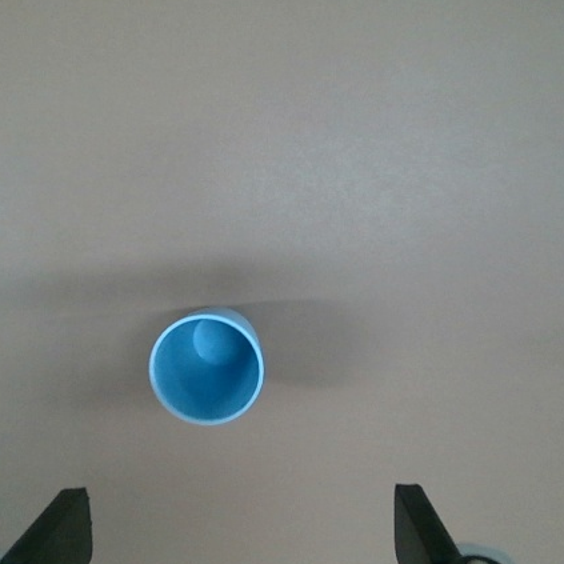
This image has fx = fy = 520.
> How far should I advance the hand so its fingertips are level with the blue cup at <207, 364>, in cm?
29.4cm in the pointing direction.
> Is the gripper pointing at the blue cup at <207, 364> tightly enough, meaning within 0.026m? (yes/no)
no
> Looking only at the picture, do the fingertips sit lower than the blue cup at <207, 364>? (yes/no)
Yes.
